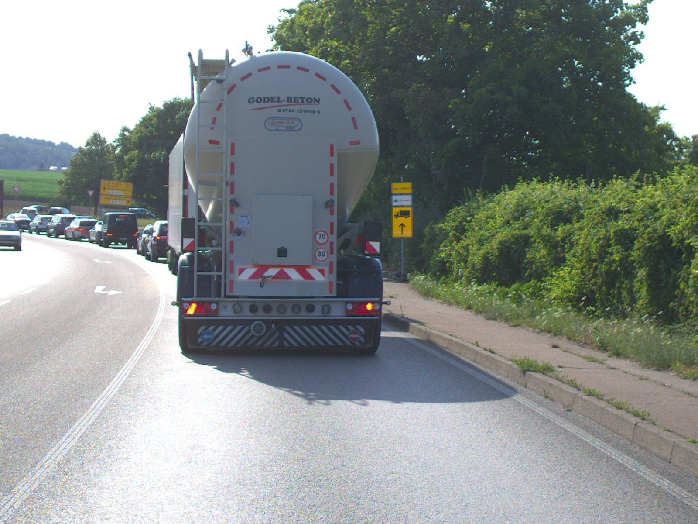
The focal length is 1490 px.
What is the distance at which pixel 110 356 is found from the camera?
59.0ft

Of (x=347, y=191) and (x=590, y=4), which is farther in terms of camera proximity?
(x=590, y=4)

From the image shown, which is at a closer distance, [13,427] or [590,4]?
[13,427]

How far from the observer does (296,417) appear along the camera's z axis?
12.3 meters

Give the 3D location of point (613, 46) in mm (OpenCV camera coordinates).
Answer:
(8119, -6579, 45879)

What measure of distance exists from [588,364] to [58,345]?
6.96 m

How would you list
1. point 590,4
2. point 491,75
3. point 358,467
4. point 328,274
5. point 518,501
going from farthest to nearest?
point 590,4 → point 491,75 → point 328,274 → point 358,467 → point 518,501

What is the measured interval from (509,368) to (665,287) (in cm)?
434

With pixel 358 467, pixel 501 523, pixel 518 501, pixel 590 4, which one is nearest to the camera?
pixel 501 523

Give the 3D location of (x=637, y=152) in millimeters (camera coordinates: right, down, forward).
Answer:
(9040, -3415, 46843)

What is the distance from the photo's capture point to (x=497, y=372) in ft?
55.3

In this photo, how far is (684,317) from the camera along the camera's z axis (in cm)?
1963

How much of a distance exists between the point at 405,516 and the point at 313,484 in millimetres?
1041

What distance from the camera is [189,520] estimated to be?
8016 millimetres

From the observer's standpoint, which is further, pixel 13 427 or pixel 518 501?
pixel 13 427

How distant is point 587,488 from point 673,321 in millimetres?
11269

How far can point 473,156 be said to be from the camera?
44.7 metres

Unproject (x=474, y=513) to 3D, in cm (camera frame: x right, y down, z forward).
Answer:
(69, 138, 829)

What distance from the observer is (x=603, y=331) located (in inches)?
756

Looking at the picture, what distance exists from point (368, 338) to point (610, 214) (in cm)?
792

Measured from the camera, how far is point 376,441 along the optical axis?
36.5 feet

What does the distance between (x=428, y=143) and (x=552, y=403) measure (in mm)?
35932

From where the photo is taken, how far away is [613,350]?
18171 mm
